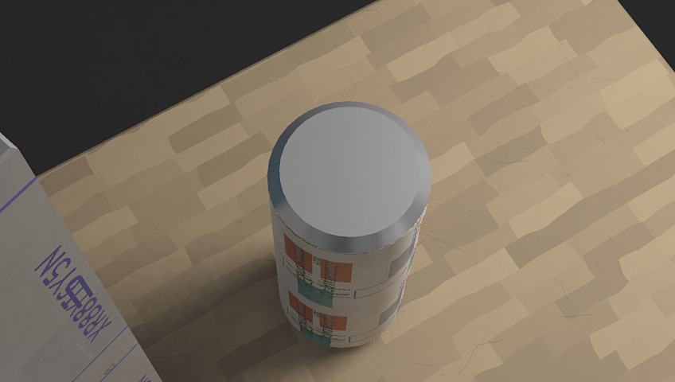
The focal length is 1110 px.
Between the can at pixel (346, 219) and point (656, 27), the one that comes first in depth is the can at pixel (346, 219).
Point (598, 204) sits 49 cm from the camera.
The camera depth at point (381, 294) is 40 cm.
